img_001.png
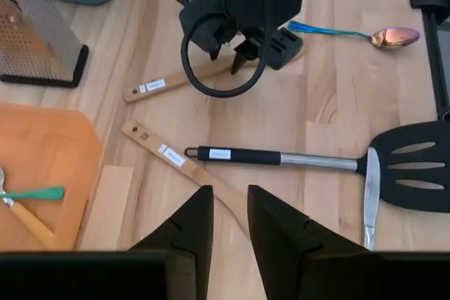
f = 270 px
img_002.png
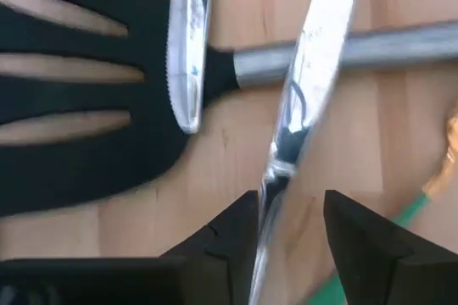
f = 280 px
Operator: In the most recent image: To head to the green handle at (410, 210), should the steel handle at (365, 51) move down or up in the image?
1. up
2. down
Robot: 2.
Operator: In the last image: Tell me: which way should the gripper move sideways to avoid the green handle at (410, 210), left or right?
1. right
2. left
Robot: 2.
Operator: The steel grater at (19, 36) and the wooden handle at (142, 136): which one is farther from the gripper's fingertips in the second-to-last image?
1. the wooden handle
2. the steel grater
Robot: 2.
